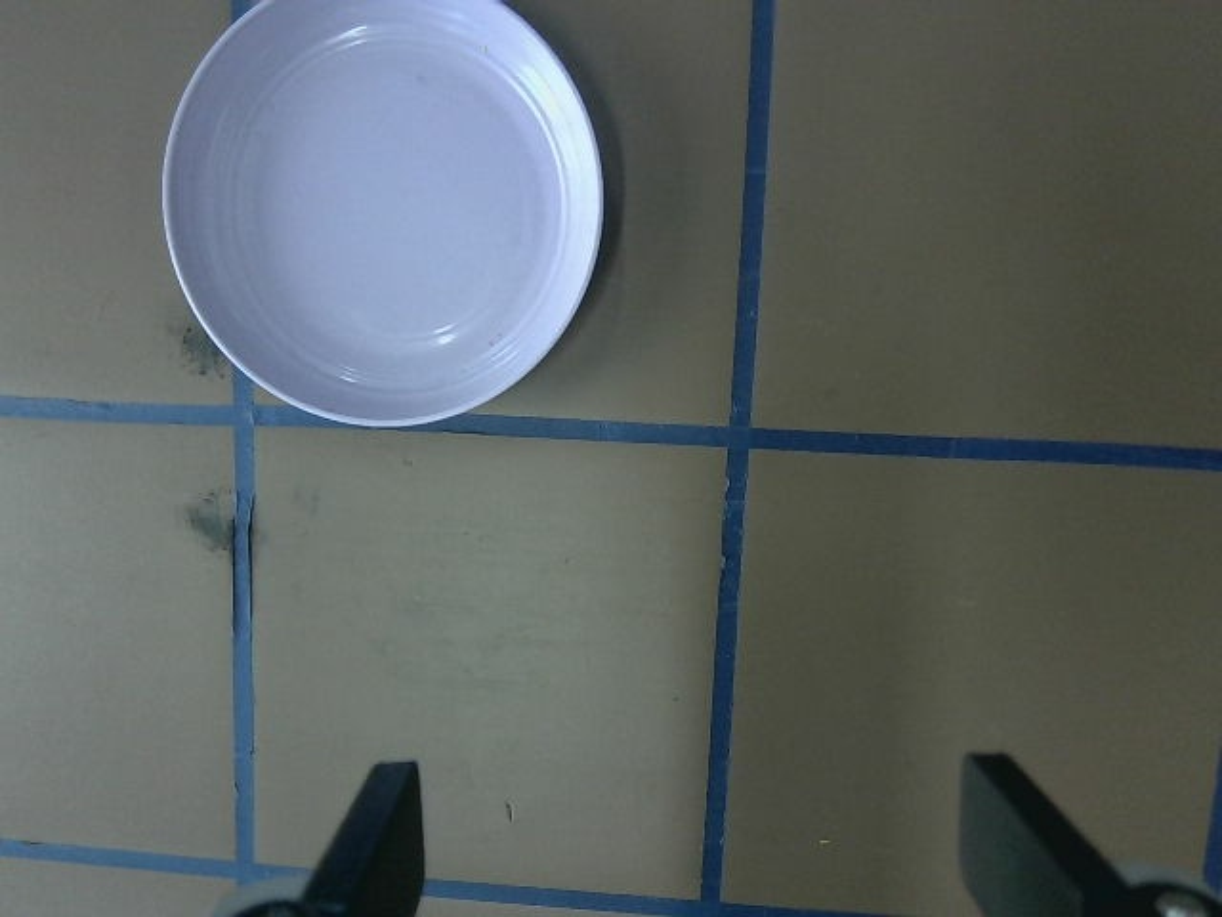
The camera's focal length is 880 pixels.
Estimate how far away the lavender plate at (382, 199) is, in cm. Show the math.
Actual size ≈ 19.9 cm
Edge pixels: (163, 213), (602, 213)
Size in pixels = 602 - 163 = 439 px
Depth = focal length · actual size / size in pixels = 880 · 19.9 / 439 = 39.9 cm
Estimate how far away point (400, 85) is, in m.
0.405
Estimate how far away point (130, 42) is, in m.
0.416
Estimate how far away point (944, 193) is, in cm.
39.6
